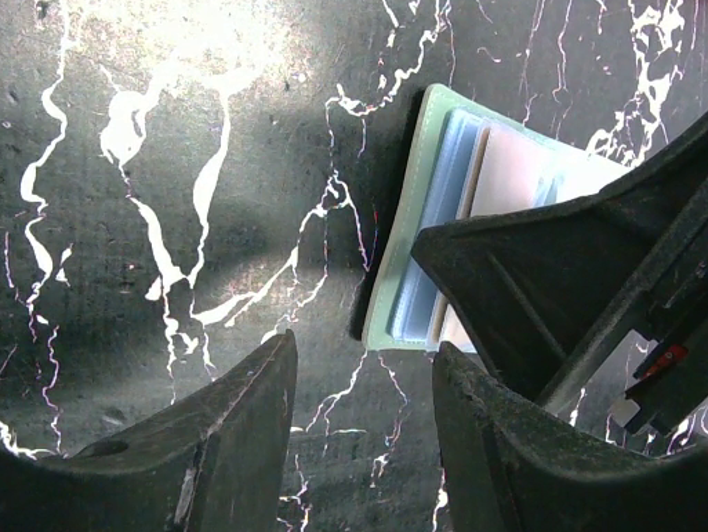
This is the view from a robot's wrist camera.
- what depth is the spot at pixel [526, 404] at
- 95 millimeters.
- Tell me: the spot at pixel [514, 122] or the spot at pixel [694, 402], which is nearer the camera?
- The spot at pixel [694, 402].
- Range to the spot at pixel [496, 271]?
- 168 millimeters.
- What's the camera's distance to the spot at pixel [315, 14]?
- 176 millimeters.
- Could you check if the spot at pixel [22, 84] is closer to the camera than 200 millimeters?
- Yep.
- From the camera, how far is the spot at pixel [460, 283]?
- 180 millimeters.
